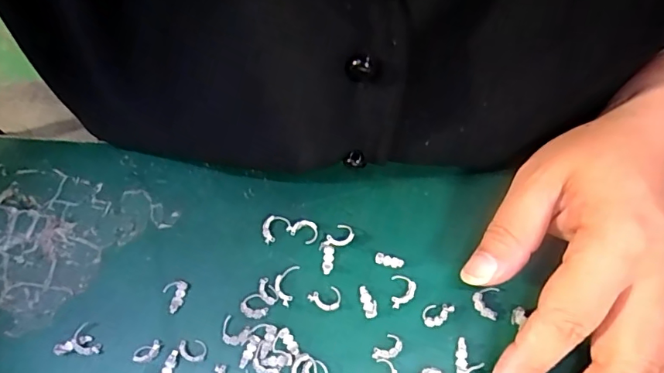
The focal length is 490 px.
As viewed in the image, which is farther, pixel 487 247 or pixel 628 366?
pixel 487 247

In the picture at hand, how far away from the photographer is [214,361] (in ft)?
0.716

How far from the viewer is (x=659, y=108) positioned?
214 mm

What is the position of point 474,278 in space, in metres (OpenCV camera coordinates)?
(0.060, 0.039, 0.204)

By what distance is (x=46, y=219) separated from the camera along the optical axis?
249 mm

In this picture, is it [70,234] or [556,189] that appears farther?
[70,234]

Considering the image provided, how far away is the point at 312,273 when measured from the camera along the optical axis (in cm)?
23.2

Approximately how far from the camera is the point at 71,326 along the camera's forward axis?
0.227 meters

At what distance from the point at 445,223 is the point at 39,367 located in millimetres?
199

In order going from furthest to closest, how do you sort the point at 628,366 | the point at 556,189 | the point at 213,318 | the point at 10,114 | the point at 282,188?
the point at 10,114, the point at 282,188, the point at 213,318, the point at 556,189, the point at 628,366

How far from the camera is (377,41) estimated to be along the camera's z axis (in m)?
0.182

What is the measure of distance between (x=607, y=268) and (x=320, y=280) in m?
0.120

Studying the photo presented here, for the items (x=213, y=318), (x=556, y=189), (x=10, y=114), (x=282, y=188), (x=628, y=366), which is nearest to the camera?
(x=628, y=366)

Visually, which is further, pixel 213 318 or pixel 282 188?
pixel 282 188

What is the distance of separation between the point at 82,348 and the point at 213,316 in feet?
0.194

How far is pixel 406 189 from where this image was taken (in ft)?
0.814

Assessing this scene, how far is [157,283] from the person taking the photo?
234 mm

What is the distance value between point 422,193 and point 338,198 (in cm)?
4.2

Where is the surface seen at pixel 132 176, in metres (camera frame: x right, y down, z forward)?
(-0.105, -0.005, 0.258)

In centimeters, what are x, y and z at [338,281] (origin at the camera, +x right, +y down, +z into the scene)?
(0.3, 4.5, 23.1)

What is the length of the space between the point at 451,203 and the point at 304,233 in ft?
0.246

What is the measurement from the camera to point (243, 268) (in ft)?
0.774

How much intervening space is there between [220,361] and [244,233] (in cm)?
6.1
